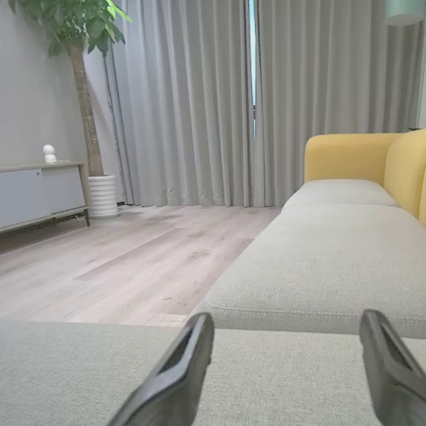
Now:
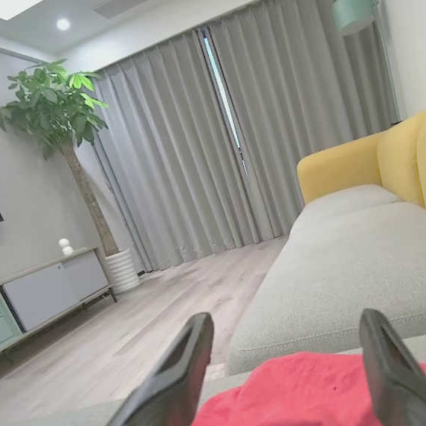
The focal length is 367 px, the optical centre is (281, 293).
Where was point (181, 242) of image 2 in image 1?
[169, 184]
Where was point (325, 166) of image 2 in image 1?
[334, 151]
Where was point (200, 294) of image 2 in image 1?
[177, 242]
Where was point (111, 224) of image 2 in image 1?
[102, 145]
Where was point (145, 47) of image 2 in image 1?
out of view
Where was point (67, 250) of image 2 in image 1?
[50, 158]
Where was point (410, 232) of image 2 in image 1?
[400, 238]
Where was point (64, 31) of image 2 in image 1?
out of view
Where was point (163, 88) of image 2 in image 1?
[192, 19]
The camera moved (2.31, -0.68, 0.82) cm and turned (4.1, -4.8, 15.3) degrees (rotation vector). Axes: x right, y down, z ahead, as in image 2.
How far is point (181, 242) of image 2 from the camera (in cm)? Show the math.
In image 1: (169, 184)
Lens distortion: small
Corrected for the turn = (169, 184) rotated by (-4.1, 4.8, -15.3) degrees = (183, 242)
Shift in x = 183 − 181 = 2 px, too small to triangulate
Depth by eye ≈ 390.7 cm
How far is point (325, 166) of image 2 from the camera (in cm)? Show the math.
In image 1: (334, 151)
Lens distortion: small
Corrected for the turn = (334, 151) rotated by (-4.1, 4.8, -15.3) degrees = (328, 166)
Shift in x = 328 − 325 = 3 px, too small to triangulate
Depth by eye ≈ 267.8 cm
